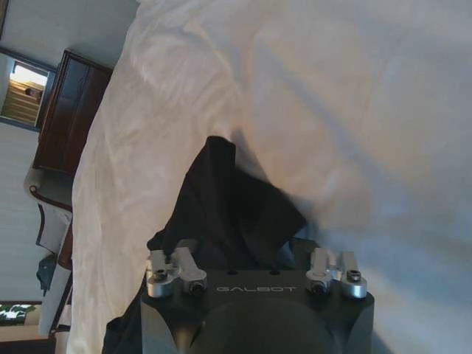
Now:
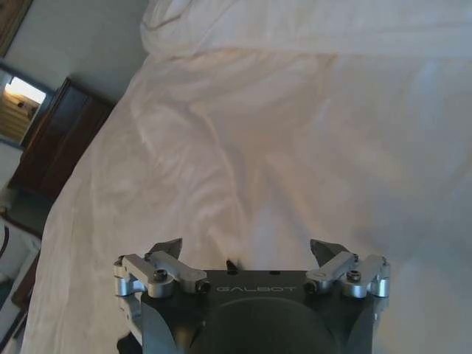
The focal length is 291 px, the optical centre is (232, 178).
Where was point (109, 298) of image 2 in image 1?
[135, 219]
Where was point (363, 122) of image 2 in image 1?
out of view
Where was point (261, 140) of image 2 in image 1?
[252, 26]
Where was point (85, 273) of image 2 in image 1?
[112, 208]
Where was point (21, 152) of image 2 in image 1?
[37, 134]
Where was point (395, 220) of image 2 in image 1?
[380, 32]
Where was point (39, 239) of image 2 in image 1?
[71, 212]
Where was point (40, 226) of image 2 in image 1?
[69, 197]
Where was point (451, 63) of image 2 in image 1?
out of view
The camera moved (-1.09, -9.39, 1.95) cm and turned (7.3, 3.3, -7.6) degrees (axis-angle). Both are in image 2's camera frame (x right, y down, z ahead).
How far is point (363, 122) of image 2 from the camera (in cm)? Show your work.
Same point in image 1: out of view, so can't triangulate
Depth ≈ 25.6 cm
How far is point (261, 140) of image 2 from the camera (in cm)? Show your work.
Same point in image 1: (252, 26)
Lens distortion: small
Corrected for the turn = (252, 26) rotated by (-7.3, -3.3, 7.6) degrees = (251, 73)
Parallax in y = 73 - 140 = -67 px
Pixels from centre = 73 - 178 = -105 px
Depth = (focal length × move down - pixels from centre × move ahead) / parallax = (291 × (-9.39) - (-105) × 1.95) / (-67) = (-2732.49 - (-204.75)) / (-67) = -2527.74 / (-67) = 37.7 cm
